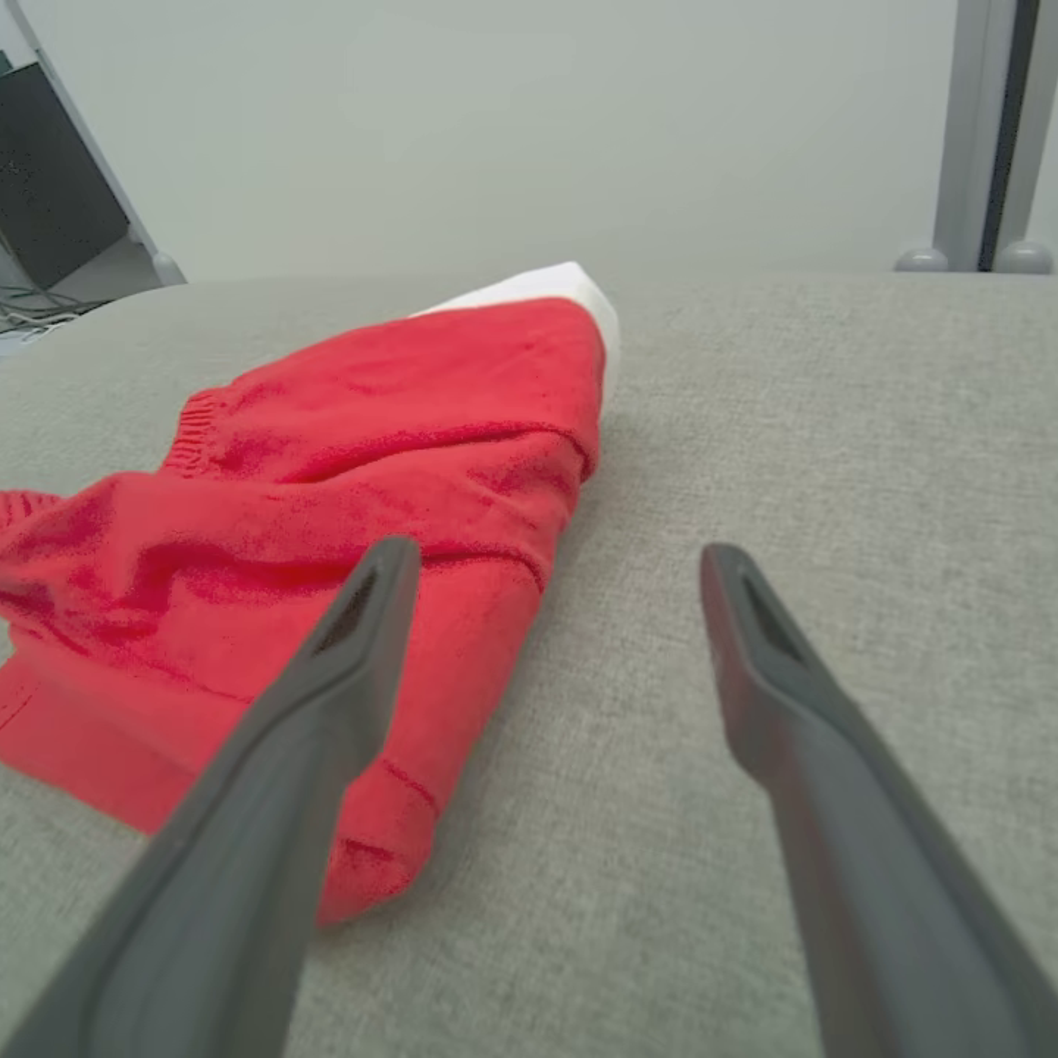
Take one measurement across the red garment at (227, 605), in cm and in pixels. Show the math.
Actual size ≈ 14.1 cm
Edge pixels: (128, 821), (354, 330)
Apparent size = sqrt((354 - 128)^2 + (821 - 330)^2) = 541 px
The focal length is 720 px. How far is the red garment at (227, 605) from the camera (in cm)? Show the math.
Depth = focal length * actual size / apparent size = 720 * 14.1 / 541 = 18.8 cm
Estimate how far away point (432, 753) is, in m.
0.140
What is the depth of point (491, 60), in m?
0.602
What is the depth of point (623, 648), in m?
0.175
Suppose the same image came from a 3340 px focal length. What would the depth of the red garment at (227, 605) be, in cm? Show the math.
Depth = focal length * actual size / apparent size = 3340 * 14.1 / 541 = 87.0 cm
